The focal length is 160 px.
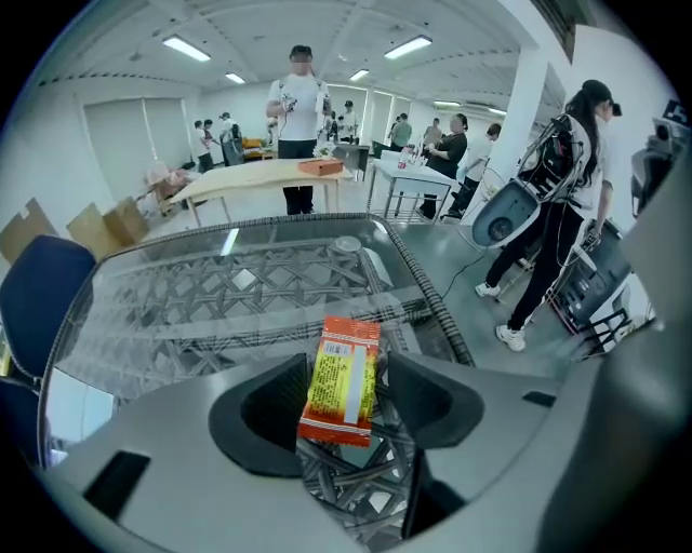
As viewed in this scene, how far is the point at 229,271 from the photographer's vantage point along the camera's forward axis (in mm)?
173

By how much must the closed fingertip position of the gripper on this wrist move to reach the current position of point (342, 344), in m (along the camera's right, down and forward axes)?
(-0.013, -0.003, 0.005)

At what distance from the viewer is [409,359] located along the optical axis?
0.247 feet

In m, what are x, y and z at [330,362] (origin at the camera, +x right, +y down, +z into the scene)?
(-0.014, 0.063, 0.110)

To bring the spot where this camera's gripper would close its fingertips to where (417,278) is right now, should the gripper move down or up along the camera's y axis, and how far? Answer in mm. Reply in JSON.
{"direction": "up", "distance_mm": 50}

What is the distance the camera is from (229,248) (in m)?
0.195

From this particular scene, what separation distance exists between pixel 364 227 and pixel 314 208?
2150 millimetres

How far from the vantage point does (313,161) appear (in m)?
1.123

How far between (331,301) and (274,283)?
2.64 inches

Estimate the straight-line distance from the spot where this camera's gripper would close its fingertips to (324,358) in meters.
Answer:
0.028

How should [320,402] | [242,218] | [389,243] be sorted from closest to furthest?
1. [320,402]
2. [389,243]
3. [242,218]

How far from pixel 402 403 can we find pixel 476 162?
3354 millimetres

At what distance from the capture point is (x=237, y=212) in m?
2.044

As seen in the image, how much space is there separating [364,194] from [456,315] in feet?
8.183

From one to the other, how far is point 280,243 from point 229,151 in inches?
205.50

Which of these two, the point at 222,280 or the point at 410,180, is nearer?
the point at 222,280

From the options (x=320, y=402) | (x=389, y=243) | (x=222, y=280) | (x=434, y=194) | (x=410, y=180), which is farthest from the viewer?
(x=434, y=194)

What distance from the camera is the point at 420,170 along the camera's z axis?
1309mm

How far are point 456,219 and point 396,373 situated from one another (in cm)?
314.1

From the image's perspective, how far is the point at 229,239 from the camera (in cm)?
20.4

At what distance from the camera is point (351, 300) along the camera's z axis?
15.8 centimetres

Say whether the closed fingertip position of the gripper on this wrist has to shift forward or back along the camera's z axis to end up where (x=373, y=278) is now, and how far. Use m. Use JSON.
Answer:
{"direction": "forward", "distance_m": 0.069}

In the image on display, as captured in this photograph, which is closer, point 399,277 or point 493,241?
point 399,277

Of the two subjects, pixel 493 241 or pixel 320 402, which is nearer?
pixel 320 402

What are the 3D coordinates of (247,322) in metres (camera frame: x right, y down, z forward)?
(-0.096, 0.044, 0.136)

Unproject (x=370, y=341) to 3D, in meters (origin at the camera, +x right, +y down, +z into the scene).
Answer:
(0.016, 0.050, 0.117)

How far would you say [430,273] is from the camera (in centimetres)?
114.1
